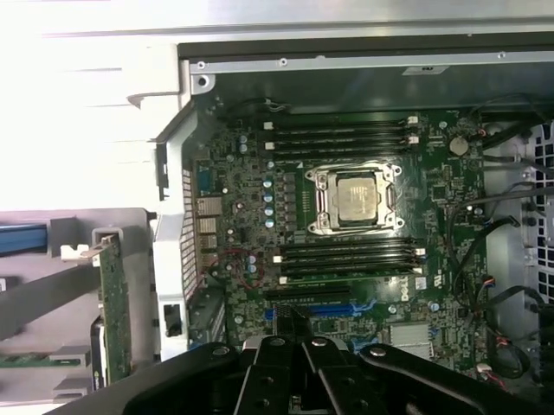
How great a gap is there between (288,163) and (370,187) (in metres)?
0.088

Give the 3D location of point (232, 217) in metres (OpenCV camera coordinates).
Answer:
(-0.046, 0.006, 0.356)

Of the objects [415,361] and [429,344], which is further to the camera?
[429,344]

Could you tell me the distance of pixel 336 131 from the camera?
0.354 meters

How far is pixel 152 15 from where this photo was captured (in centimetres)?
36.5

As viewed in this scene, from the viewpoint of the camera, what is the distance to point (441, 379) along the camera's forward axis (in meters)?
0.086

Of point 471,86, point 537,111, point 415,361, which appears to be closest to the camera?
point 415,361

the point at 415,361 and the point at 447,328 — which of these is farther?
the point at 447,328

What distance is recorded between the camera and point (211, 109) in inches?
10.87

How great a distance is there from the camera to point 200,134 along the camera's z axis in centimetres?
26.4

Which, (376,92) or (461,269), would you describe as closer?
(376,92)

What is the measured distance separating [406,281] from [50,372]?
0.398m

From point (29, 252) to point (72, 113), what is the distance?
15.5cm

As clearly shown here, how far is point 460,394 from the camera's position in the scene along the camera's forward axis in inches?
3.12

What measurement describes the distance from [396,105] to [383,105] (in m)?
0.015

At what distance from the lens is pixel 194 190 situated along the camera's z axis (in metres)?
0.326

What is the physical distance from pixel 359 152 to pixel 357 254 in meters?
0.107

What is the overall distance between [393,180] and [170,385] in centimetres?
32.2

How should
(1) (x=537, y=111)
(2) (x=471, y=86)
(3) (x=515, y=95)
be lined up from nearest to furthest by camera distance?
(2) (x=471, y=86)
(3) (x=515, y=95)
(1) (x=537, y=111)

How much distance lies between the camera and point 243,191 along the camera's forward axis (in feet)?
1.165

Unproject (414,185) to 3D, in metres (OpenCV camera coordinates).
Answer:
(0.147, -0.028, 0.361)

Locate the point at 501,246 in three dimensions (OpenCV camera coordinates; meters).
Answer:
(0.254, 0.040, 0.381)

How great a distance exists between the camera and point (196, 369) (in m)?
0.090
